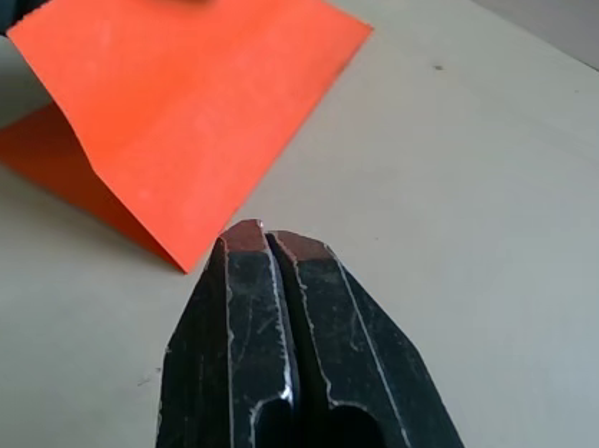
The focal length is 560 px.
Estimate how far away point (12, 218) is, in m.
0.142
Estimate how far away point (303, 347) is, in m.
0.065
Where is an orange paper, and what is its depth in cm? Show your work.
Pixel: (179, 83)
Opposite edges: (42, 6), (279, 152)
Size in the image = √((279 - 42)² + (152 - 6)²) = 278 px
Real size ≈ 7.5 cm
Distance from the camera = focal length × real size / size in the image = 560 × 7.5 / 278 = 15.1 cm
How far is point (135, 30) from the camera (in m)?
0.151
